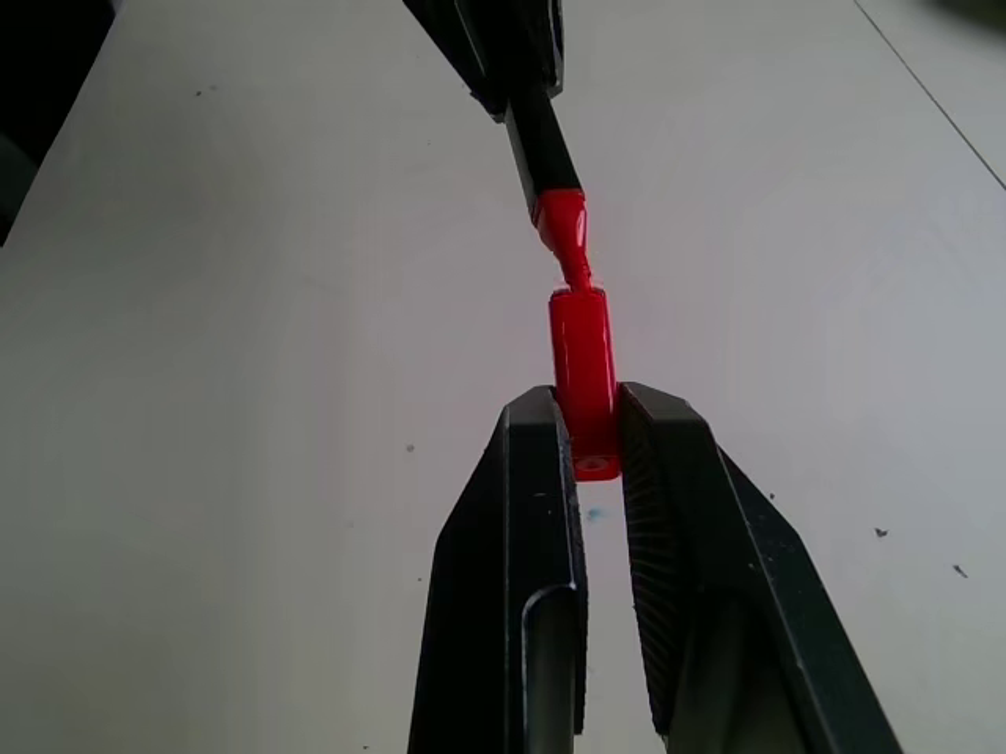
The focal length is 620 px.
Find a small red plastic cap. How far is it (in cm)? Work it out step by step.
Pixel: (577, 313)
Opposite edges: (578, 291), (594, 479)
Span in pixels = √((594 - 578)² + (479 - 291)²) = 189 px
True span ≈ 3.1 cm
Distance = focal length · true span / span in pixels = 620 · 3.1 / 189 = 10.2 cm
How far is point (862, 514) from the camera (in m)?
0.171
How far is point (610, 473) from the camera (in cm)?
10.0
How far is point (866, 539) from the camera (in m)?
0.167
